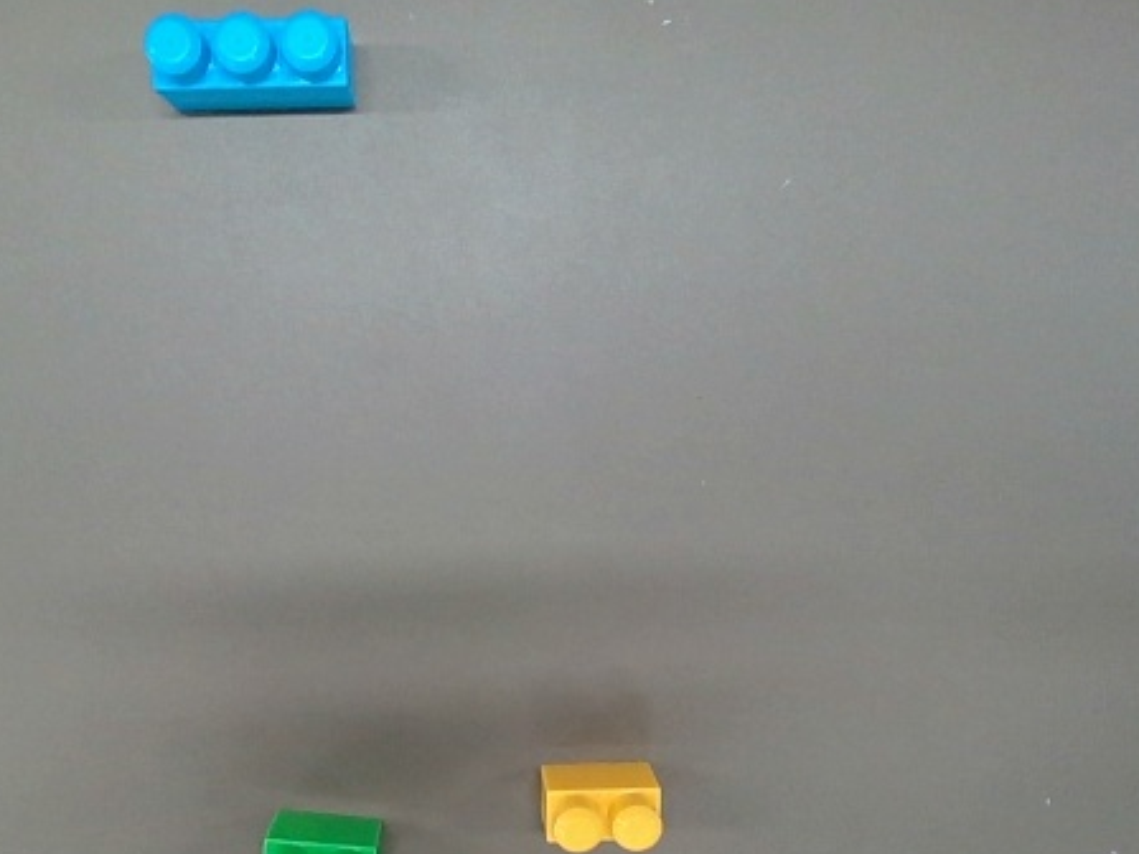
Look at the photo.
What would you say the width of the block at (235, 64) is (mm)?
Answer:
My estimate is 47 millimetres.
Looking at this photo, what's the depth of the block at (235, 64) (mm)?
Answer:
Roughly 457 millimetres from the viewpoint.
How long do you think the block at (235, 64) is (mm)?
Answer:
Best guess, 92 millimetres.
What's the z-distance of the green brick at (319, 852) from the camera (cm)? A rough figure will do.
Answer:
Estimated at 54 centimetres.
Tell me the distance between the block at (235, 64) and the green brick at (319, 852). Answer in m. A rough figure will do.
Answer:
Best guess: 0.40 metres.
